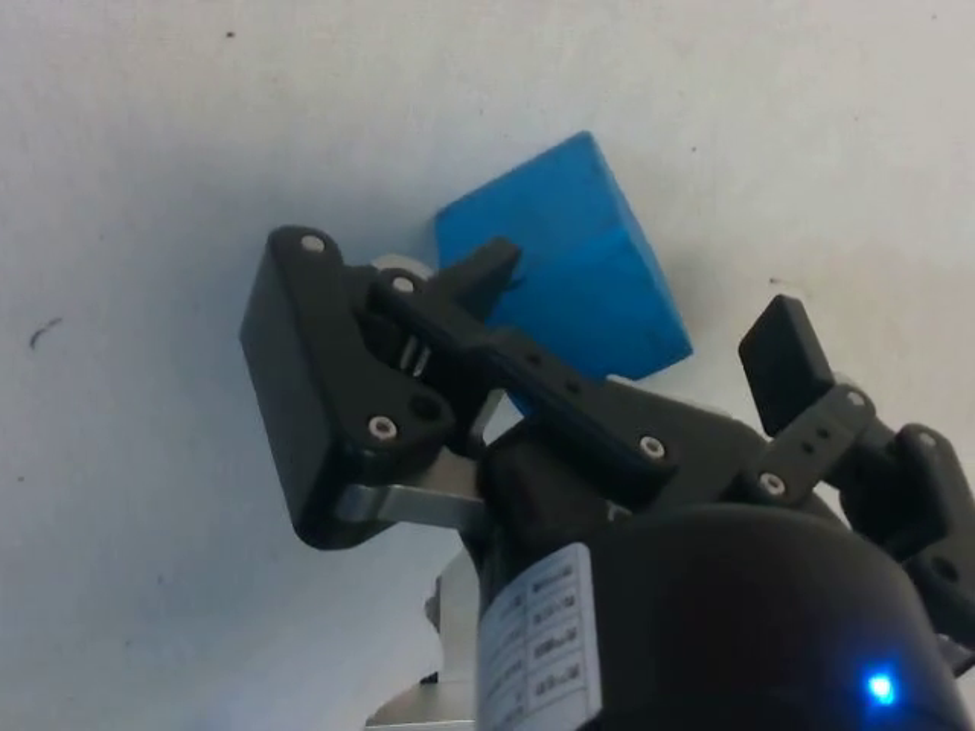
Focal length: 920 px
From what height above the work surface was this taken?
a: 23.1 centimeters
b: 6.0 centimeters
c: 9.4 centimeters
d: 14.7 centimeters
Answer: a
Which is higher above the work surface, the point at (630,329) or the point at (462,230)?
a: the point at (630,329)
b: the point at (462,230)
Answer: a
